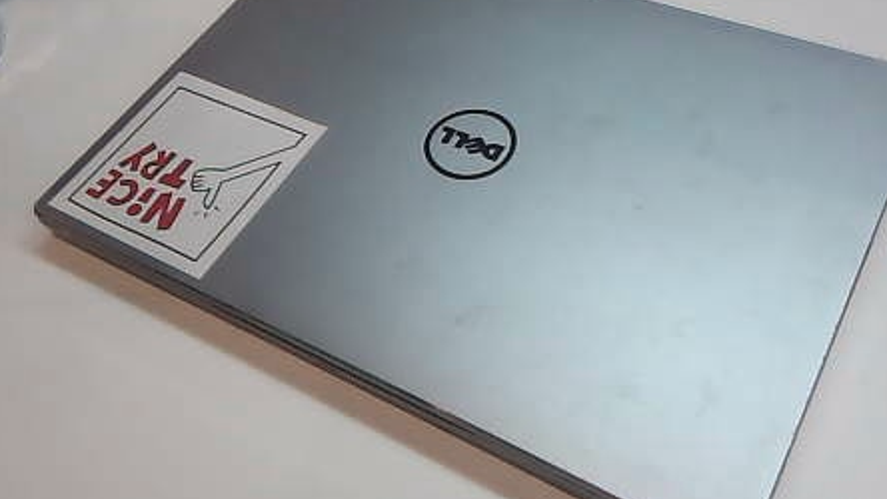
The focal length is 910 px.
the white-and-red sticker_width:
89 millimetres.
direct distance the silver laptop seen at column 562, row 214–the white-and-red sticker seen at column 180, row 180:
170 millimetres.
